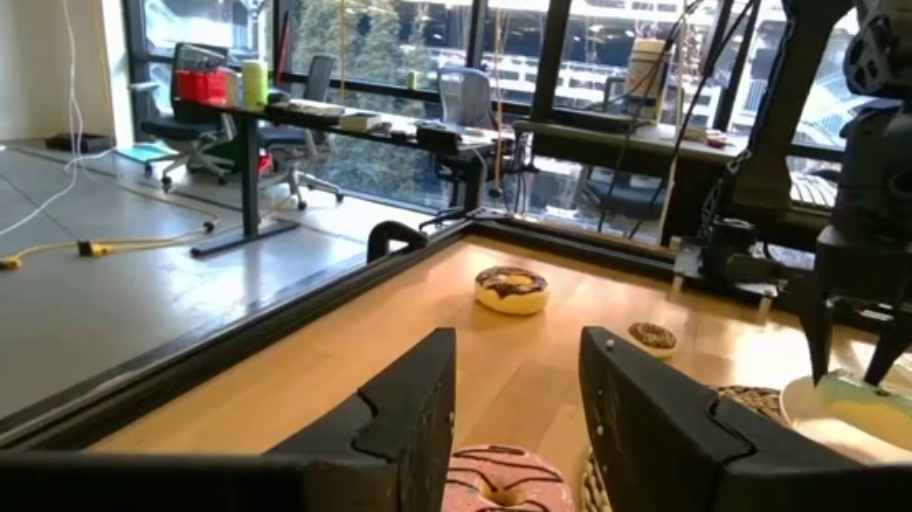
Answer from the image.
How far does the hand need to go straight ahead to be even with the pink donut at pixel (508, 494) in mm? Roughly is fine. Spell it out.

One hundred thirty-six millimetres.

Up or down in my own frame, to aim at the pink donut at pixel (508, 494)?

Down.

